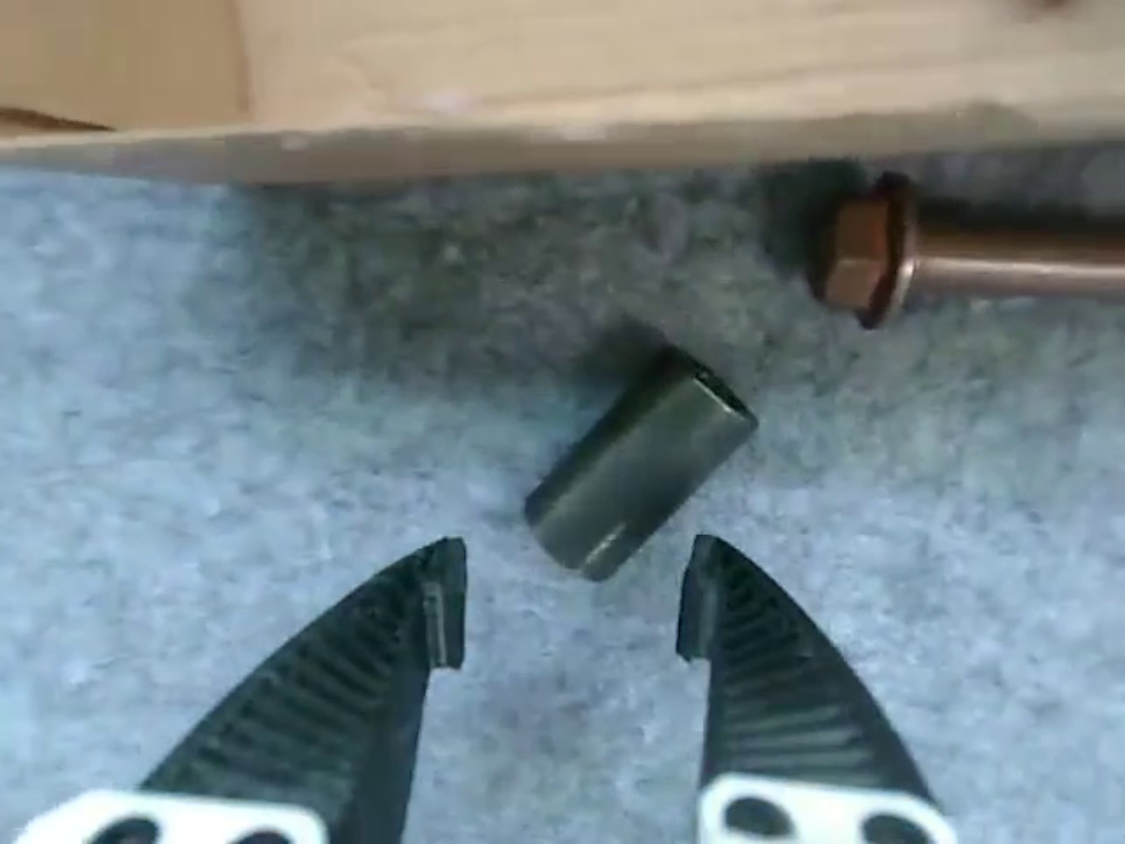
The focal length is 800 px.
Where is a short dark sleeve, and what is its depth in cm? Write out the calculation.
Position in the image: (644, 463)
Edge pixels: (546, 549), (719, 378)
Span in pixels = sqrt((719 - 546)**2 + (549 - 378)**2) = 243 px
Real span ~ 4.6 cm
Distance from the camera = focal length * real span / span in pixels = 800 * 4.6 / 243 = 15.1 cm
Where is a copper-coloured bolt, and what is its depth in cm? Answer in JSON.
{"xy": [950, 257], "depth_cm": 12.1}
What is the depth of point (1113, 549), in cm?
13.2
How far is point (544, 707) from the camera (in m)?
0.172
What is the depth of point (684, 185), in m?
0.136
